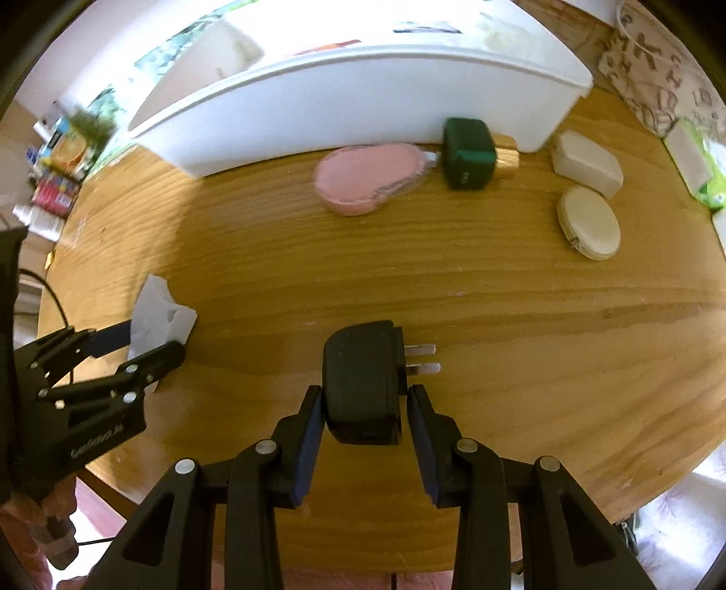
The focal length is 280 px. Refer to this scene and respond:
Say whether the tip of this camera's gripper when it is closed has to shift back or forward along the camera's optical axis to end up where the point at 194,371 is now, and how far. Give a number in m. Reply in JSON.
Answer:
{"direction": "forward", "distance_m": 0.022}

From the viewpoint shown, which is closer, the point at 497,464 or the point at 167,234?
the point at 497,464

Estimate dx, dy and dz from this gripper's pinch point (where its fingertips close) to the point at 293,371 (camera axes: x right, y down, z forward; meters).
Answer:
(-0.040, -0.009, 0.014)

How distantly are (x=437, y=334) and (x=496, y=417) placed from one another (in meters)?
0.054

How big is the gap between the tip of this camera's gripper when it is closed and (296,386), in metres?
0.041

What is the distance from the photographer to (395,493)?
0.418ft

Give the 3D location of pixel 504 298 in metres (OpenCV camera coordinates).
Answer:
(0.072, -0.011, 0.134)

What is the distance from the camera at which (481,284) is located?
5.38 inches

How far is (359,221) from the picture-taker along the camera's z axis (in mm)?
150

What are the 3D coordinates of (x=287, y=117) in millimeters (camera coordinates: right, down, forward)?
(-43, -110, 118)

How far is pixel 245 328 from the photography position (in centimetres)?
15.0

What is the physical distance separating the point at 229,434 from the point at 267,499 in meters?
0.105

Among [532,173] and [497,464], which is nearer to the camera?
[497,464]

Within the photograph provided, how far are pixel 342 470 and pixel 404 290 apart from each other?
0.330ft

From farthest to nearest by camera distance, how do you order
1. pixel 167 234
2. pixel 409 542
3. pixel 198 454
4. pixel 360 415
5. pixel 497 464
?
pixel 167 234 → pixel 198 454 → pixel 409 542 → pixel 360 415 → pixel 497 464

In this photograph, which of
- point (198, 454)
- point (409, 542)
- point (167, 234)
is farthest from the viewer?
point (167, 234)

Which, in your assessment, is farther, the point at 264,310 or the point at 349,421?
the point at 264,310

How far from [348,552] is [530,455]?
11.9cm

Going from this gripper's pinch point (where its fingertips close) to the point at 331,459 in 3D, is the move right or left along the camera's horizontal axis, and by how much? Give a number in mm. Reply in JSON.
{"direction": "left", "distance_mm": 20}

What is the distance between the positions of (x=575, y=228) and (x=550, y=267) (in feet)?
0.095

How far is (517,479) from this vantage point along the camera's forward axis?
6.3 cm

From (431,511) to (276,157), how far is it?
0.789 ft

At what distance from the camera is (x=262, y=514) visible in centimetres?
5.0

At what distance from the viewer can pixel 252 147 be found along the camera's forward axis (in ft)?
0.471

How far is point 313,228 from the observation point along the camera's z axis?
0.501ft

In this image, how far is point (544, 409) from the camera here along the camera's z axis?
0.123m

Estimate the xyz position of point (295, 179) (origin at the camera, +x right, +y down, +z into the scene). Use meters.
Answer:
(-0.046, -0.090, 0.159)
